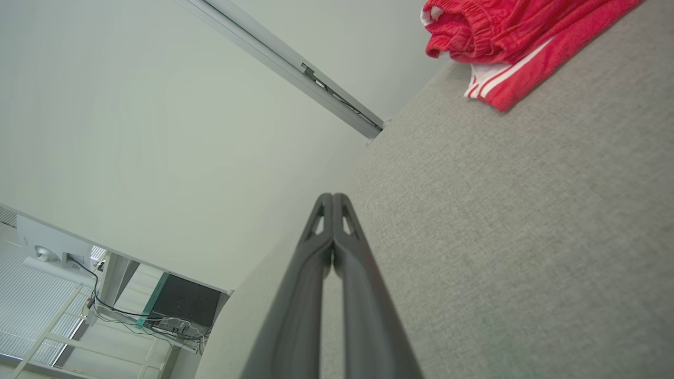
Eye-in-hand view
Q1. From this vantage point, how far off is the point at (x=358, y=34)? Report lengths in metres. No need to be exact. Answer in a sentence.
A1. From where the picture was taken, the point at (x=358, y=34) is about 0.57 metres away.

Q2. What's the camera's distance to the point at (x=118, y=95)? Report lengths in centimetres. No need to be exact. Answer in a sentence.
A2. The camera sees the point at (x=118, y=95) at a depth of 65 centimetres.

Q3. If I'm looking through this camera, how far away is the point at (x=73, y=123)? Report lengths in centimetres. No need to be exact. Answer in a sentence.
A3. The distance from the camera to the point at (x=73, y=123) is 69 centimetres.

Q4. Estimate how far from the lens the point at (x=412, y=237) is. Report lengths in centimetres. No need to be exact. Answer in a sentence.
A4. The distance from the camera to the point at (x=412, y=237) is 22 centimetres.

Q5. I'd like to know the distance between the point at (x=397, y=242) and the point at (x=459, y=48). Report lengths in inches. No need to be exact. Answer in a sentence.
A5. The segment joining the point at (x=397, y=242) and the point at (x=459, y=48) has a length of 7 inches.

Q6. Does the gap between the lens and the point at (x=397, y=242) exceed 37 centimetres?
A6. No

